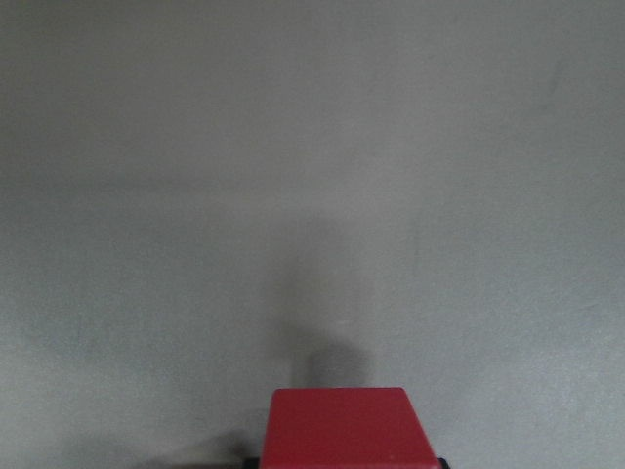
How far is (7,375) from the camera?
0.18 metres

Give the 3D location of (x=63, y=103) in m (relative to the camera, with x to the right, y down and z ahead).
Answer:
(-0.094, -0.050, 0.171)

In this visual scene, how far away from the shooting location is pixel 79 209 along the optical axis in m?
0.17

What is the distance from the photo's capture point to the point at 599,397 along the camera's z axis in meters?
0.19

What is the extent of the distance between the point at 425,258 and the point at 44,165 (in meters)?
0.15

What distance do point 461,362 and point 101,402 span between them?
0.15 m

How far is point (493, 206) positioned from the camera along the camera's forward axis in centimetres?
18.3

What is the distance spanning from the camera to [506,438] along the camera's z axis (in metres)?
0.19

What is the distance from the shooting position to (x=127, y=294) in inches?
7.08

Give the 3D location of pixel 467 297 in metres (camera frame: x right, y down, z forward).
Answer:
(0.063, 0.025, 0.187)

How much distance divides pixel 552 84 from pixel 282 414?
16.0 cm

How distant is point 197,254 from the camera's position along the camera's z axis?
179 mm

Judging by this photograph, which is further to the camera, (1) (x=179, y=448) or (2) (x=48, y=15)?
(1) (x=179, y=448)

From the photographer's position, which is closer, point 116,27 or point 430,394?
point 116,27

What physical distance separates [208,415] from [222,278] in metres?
0.06

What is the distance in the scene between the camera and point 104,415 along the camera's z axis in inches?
7.26

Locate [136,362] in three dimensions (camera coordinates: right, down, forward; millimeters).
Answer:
(-71, 50, 183)

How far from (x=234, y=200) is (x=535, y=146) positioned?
0.12 meters

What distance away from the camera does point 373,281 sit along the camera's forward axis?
0.604 ft

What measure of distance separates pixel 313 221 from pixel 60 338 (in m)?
0.11
